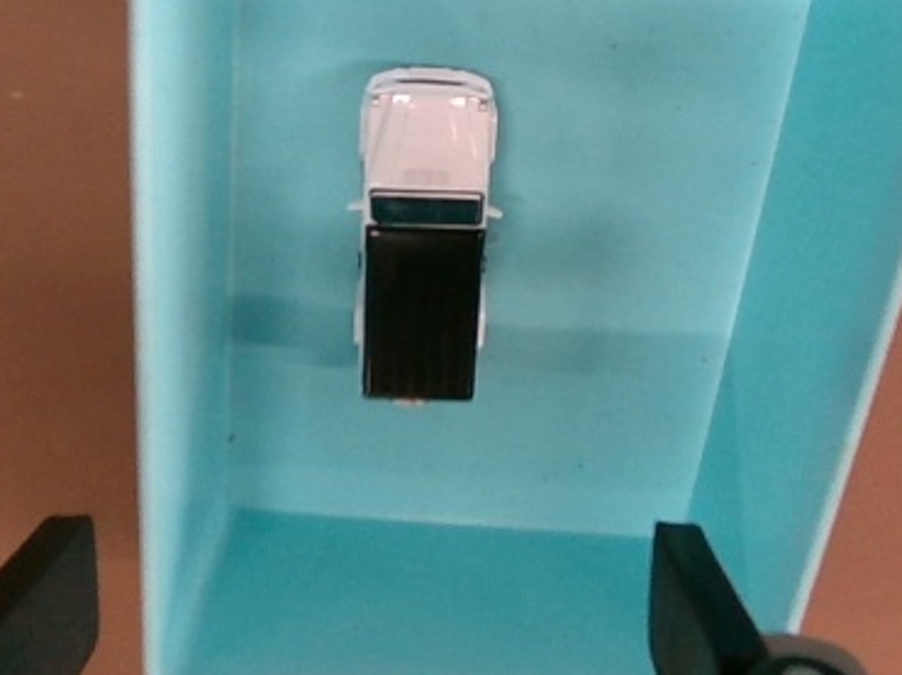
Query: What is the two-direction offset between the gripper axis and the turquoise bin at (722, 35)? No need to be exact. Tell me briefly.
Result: Go 121 mm right and 101 mm up.
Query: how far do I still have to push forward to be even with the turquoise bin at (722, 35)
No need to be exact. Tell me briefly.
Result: The turquoise bin is 214 mm ahead.
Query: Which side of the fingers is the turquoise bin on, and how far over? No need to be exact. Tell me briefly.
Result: Approximately 121 mm right.
